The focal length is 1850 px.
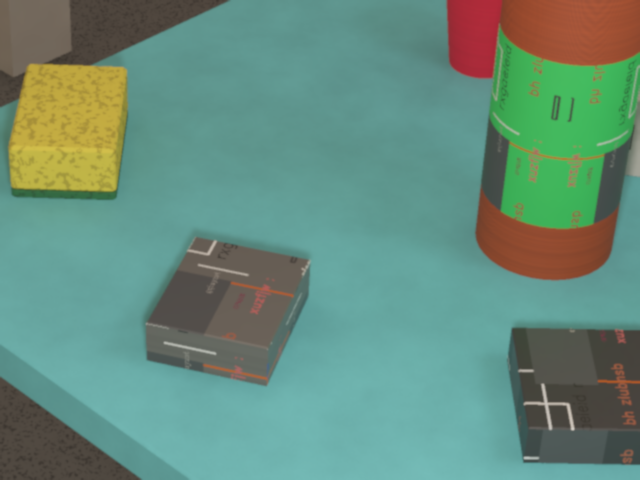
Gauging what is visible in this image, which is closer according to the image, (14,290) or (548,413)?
(548,413)

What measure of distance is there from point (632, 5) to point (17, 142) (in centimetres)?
39.9

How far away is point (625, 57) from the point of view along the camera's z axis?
3.495ft

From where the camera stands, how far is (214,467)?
100.1 centimetres

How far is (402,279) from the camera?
1.144 meters

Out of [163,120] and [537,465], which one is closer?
[537,465]

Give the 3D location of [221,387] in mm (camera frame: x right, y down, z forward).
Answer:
(-56, 84, 1055)

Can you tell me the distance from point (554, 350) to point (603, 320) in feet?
0.258

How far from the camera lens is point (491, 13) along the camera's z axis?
1303mm

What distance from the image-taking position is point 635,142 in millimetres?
1232

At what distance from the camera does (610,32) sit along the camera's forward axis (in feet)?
3.440

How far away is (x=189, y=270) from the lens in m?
1.094

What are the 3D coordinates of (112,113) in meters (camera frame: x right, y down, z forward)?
(-0.136, -0.083, 1.210)

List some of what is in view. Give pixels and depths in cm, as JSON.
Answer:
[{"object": "box", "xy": [228, 311], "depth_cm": 106.4}]

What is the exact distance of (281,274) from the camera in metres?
1.095

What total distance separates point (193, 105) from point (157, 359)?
0.923ft

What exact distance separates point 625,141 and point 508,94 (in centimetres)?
7.9

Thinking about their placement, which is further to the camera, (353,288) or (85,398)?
(353,288)
